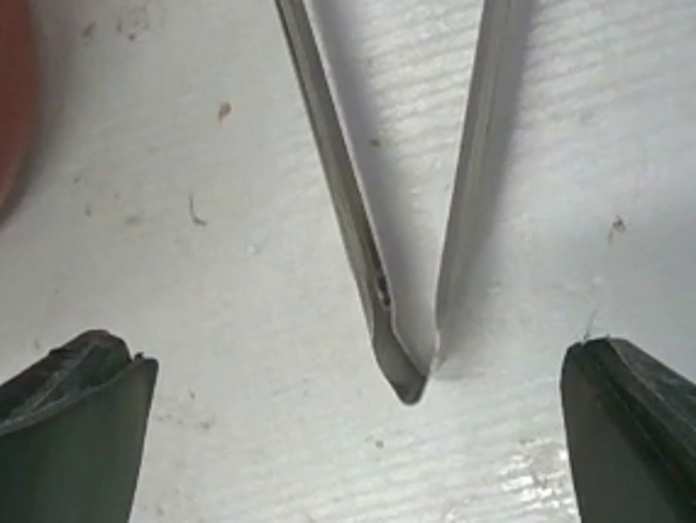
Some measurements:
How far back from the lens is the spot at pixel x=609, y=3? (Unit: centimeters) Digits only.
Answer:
24.6
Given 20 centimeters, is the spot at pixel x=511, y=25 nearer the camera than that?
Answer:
no
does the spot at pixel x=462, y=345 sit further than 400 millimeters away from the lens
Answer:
no
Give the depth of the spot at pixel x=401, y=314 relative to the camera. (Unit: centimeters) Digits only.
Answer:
27.4
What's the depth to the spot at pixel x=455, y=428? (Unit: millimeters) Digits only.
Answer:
274
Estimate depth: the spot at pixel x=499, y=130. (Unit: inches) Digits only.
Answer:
10.2
